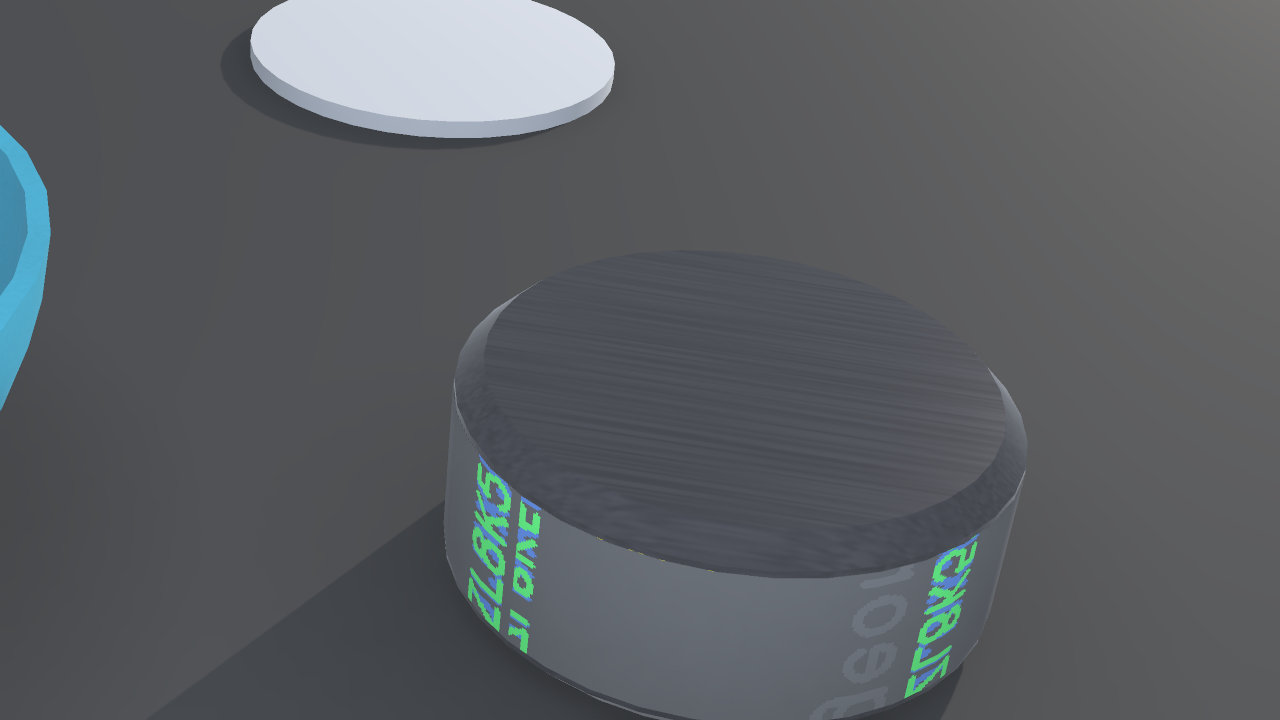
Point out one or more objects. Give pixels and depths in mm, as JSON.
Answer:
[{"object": "can", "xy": [729, 487], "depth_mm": 256}]

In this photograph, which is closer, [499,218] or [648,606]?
[648,606]

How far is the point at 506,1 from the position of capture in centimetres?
48.9

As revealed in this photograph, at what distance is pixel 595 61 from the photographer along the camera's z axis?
461mm

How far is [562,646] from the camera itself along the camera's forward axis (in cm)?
26.3

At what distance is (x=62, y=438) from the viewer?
12.19 inches

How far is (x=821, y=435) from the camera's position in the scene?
270mm

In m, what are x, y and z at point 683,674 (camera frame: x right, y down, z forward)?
(0.006, 0.042, 0.257)

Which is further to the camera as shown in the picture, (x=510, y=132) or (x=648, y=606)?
(x=510, y=132)

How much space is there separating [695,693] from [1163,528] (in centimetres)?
10.4

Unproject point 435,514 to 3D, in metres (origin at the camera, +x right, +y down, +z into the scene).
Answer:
(-0.032, 0.024, 0.303)

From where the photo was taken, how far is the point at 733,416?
271mm

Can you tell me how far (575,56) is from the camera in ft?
1.518

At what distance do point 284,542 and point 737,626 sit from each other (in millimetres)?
79

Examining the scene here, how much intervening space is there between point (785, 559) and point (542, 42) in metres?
0.247

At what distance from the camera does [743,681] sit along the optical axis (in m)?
0.257

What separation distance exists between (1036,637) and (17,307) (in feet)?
0.511
